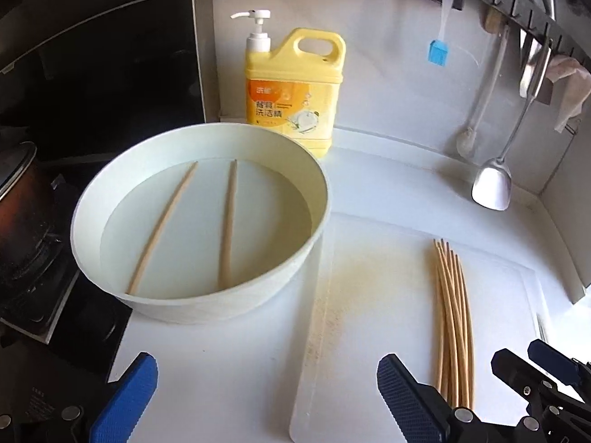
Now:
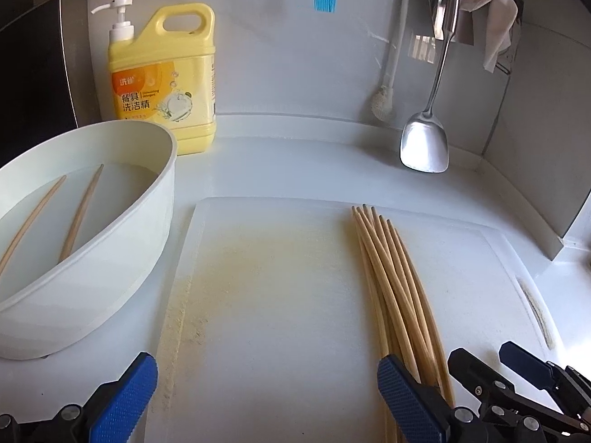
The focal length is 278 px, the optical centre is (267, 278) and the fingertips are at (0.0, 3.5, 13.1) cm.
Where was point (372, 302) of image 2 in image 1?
[439, 316]
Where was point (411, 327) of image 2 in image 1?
[458, 336]
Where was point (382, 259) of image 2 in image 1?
[449, 285]
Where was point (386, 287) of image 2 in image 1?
[448, 307]
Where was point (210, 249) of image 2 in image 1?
[342, 258]
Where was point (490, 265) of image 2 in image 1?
[520, 300]
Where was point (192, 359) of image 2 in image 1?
[332, 336]
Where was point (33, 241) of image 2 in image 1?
[182, 224]
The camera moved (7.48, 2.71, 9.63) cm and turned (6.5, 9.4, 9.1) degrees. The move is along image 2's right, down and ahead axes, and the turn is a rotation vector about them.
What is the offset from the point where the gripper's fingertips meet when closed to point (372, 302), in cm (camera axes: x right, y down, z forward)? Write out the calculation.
In image 1: (439, 316)
Lens distortion: noticeable, but triangulation still works here
With the camera's turn undone = (439, 316) rotated by (-6.5, -9.4, -9.1) degrees = (389, 321)
Shift in y = 321 - 302 = 19 px
Pixels from centre = 321 - 278 = 43 px
Depth = (focal length * move down - pixels from centre * move ahead) / shift = (278 * 2.71 - 43 * 9.63) / 19 = (753.38 - 414.09) / 19 = 339.29 / 19 = 17.9 cm
Right of the camera: about 7.1 cm
Down from the camera: about 1.6 cm
From the fingertips = (right, down, depth) - fingertips = (7.1, 1.6, 17.9) - (0.0, 3.5, 13.1) = (7.1, -1.9, 4.8) cm
Would the fingertips close on that exact spot? no
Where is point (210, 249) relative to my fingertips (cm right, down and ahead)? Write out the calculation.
In image 1: (342, 258)
Lens distortion: small
With the camera's turn undone = (342, 258) rotated by (-6.5, -9.4, -9.1) degrees = (293, 282)
Shift in x = 293 - 210 = 83 px
Pixels from centre = 293 - 267 = 26 px
Depth = (focal length * move right - pixels from centre * move ahead) / shift = (278 * 7.48 - 26 * 9.63) / 83 = (2079.44 - 250.38) / 83 = 1829.06 / 83 = 22.0 cm
Right of the camera = (x - centre x) * depth / focal length = (210 - 267) * 22.0 / 278 = -4.5 cm
Down from the camera = (y - centre y) * depth / focal length = (249 - 278) * 22.0 / 278 = -2.3 cm
From the fingertips = (right, down, depth) - fingertips = (-4.5, -2.3, 22.0) - (0.0, 3.5, 13.1) = (-4.5, -5.8, 8.9) cm
Would the fingertips close on that exact spot? no
